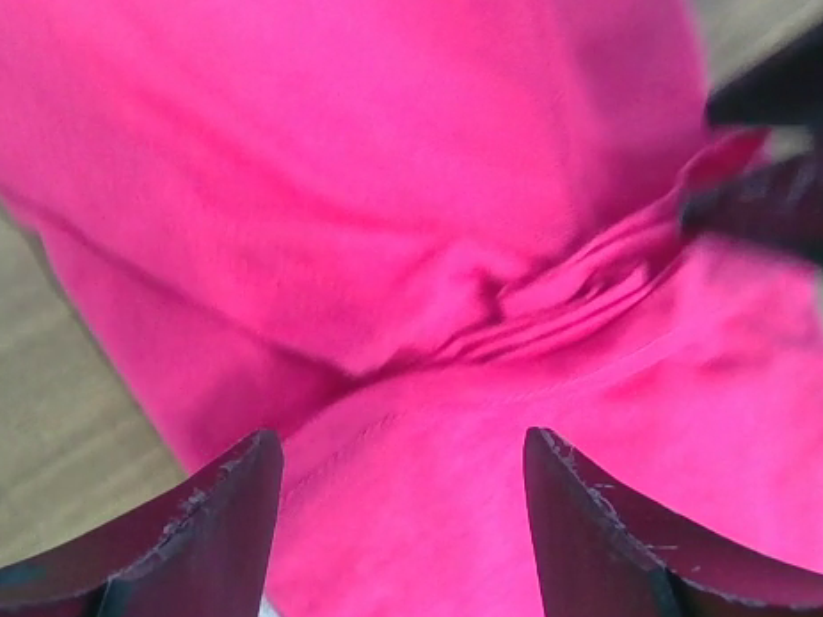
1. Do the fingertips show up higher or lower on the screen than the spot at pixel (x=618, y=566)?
higher
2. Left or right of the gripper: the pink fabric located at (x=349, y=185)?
left
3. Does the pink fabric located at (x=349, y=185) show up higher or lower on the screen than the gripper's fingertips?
higher
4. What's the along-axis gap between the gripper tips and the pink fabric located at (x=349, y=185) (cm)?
7.0 cm
